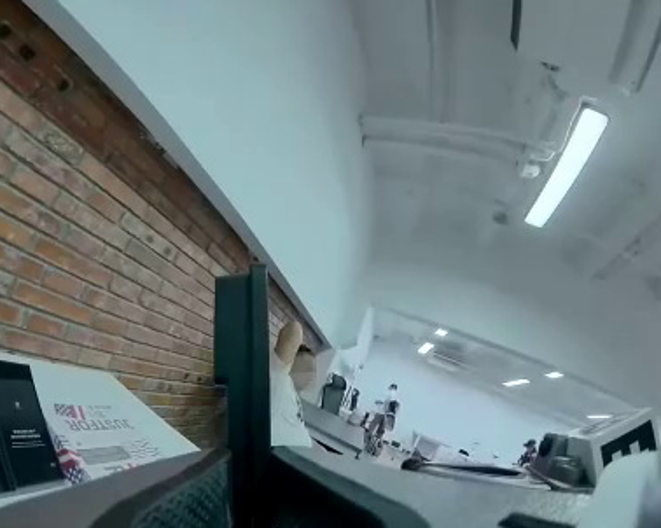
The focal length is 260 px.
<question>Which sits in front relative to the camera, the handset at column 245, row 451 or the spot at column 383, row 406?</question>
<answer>That would be the handset at column 245, row 451.</answer>
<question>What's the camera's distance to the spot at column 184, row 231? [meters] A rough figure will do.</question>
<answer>It's about 0.83 meters away.</answer>
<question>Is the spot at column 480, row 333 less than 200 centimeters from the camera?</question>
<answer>No.</answer>
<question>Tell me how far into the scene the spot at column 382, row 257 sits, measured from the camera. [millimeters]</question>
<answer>Looks like 3505 millimeters.</answer>
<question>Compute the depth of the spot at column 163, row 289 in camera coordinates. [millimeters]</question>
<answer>About 780 millimeters.</answer>
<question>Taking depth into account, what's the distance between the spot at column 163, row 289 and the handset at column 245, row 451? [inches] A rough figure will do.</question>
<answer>Approximately 35 inches.</answer>
